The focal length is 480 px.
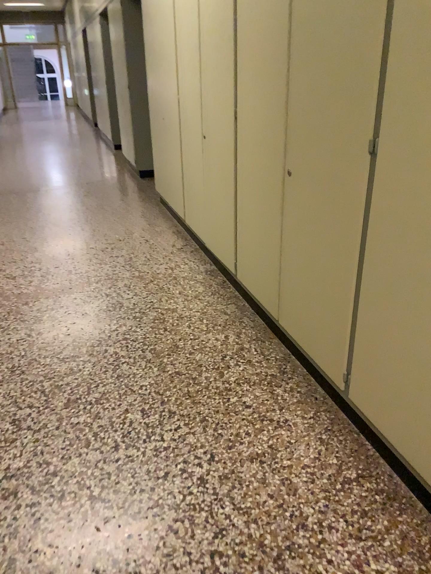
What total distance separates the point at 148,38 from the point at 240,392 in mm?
3945

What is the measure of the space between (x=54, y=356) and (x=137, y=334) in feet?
1.55

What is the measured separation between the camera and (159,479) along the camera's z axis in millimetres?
1783

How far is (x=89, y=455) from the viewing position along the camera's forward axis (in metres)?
1.91

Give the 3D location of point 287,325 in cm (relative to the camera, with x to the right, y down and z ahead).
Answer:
(38, 23, 245)

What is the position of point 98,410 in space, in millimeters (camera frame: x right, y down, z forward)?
(-524, 587, 2154)

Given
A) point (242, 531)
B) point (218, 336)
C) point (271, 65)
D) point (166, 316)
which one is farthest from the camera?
point (166, 316)

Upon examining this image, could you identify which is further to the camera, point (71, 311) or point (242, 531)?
point (71, 311)

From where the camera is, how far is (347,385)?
1.95 metres

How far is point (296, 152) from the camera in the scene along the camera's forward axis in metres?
2.07

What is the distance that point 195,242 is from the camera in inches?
161

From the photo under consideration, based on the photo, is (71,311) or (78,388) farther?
(71,311)

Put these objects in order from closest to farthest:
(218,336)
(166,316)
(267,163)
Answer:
1. (267,163)
2. (218,336)
3. (166,316)

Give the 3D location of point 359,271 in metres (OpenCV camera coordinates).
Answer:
(0.53, -0.03, 1.75)

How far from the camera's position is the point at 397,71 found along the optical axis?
140 centimetres

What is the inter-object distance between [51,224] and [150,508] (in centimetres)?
348

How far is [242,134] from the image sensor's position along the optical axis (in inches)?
103

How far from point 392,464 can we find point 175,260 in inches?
95.0

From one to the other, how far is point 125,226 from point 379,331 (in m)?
3.26

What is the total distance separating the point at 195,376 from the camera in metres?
2.37

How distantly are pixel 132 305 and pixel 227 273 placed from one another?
2.37 feet

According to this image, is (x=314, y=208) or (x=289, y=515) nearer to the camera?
(x=289, y=515)

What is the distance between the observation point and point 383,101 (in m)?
1.47
